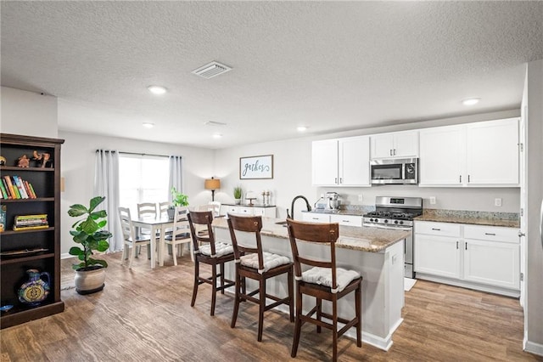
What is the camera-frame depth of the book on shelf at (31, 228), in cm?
308.6
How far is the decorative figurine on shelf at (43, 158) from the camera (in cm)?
324.8
